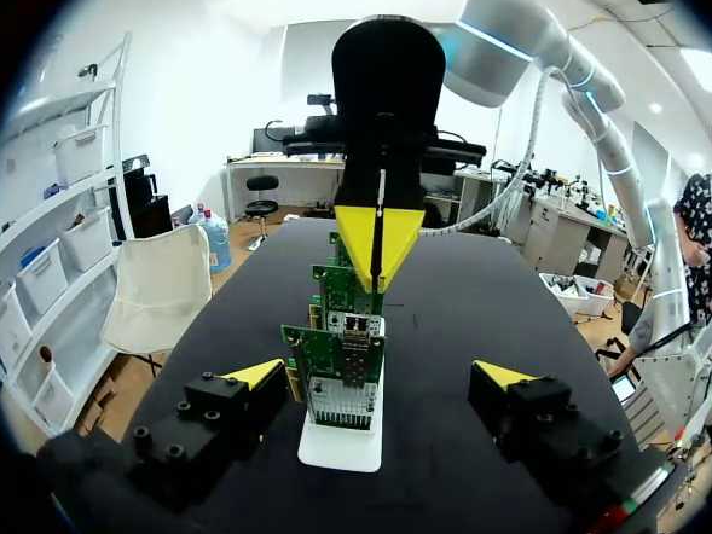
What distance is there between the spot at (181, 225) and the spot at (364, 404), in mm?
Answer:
Estimated: 2159 mm.
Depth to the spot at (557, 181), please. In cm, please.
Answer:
About 154.7 cm from the camera.
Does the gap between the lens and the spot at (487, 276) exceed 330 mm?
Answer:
yep
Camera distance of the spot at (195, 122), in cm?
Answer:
177.5 cm or so.
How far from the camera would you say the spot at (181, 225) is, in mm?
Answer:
1716 mm, roughly.
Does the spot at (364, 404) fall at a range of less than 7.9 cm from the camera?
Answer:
nope
